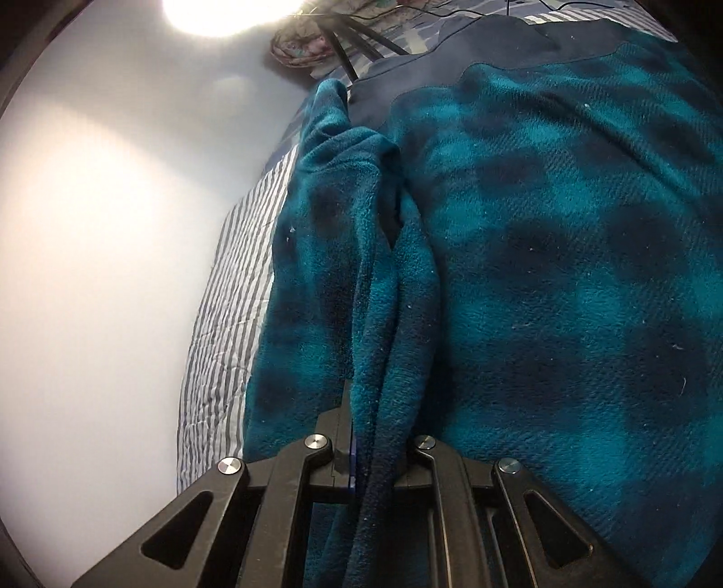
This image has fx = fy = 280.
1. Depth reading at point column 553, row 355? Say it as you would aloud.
Three inches
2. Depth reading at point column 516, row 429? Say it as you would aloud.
Three inches
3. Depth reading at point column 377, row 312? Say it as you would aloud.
Four inches
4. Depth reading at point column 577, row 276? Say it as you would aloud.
Three inches
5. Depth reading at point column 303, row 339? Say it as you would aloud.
Five inches
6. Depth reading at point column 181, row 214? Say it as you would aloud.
Seventeen inches
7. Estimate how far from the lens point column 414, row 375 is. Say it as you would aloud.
Four inches
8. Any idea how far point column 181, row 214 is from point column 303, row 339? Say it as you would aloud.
Nineteen inches
